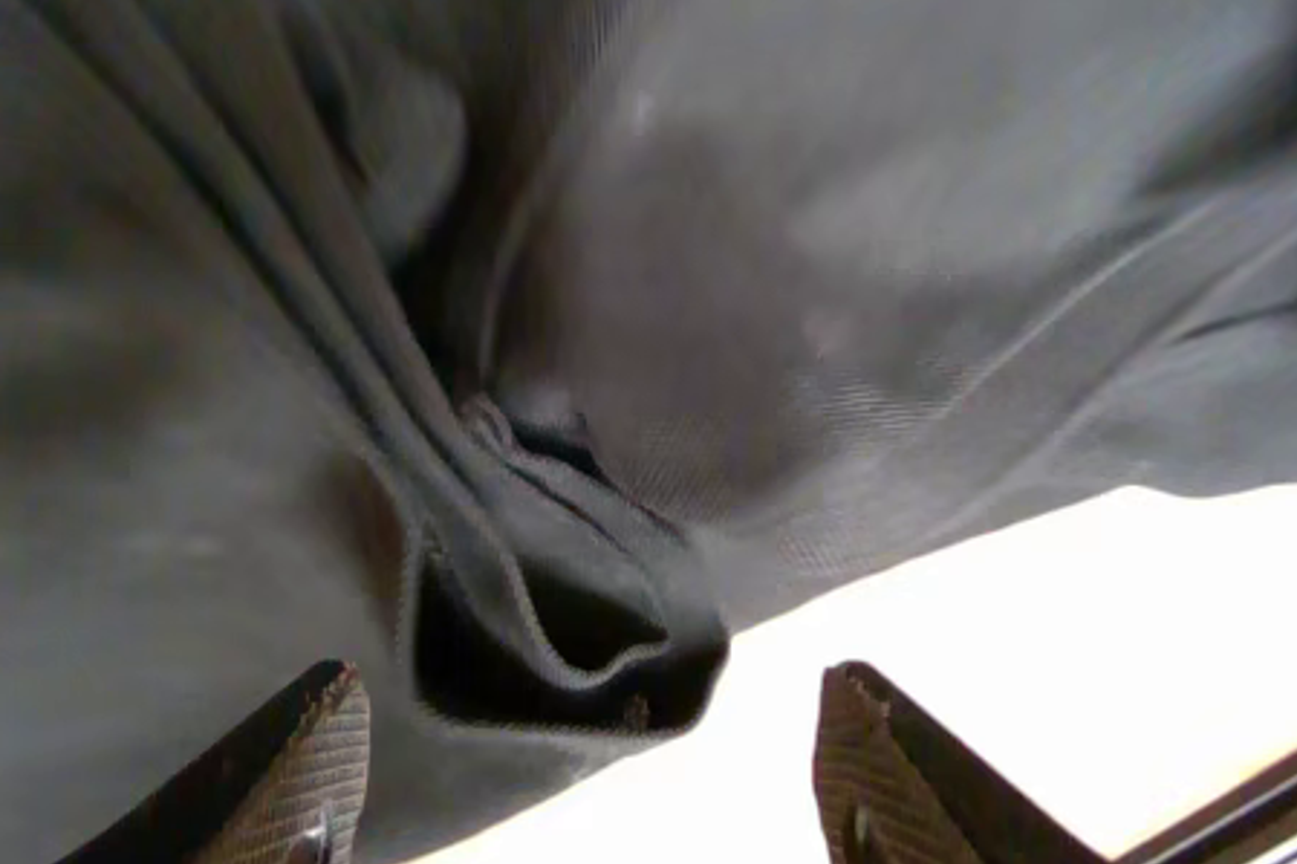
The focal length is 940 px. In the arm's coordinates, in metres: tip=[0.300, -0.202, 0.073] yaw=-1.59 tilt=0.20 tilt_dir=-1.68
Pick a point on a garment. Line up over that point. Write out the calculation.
Garment: at (414, 267)
Where the gripper would land: (520, 454)
Error right in the image ≈ -0.012 m
Error up in the image ≈ 0.025 m
Image right, in the arm's axes = (cos(yaw), sin(yaw)) = (cos(-1.59), sin(-1.59)) = (-0.019, -1.000)
Image up, in the arm's axes = (-sin(yaw), cos(yaw)) = (1.000, -0.019)
Move = error right · image right + error up · image up = -0.012 · (-0.019, -1.000) + 0.025 · (1.000, -0.019) = (0.025, 0.012) m
New position = tip + move = (0.300, -0.202) + (0.025, 0.012) = (0.325, -0.190) m
Distance to move = √(0.025² + 0.012²) = 0.028 m
Already lined up (within 0.02 m)? 0.028 ≥ 0.02, so no
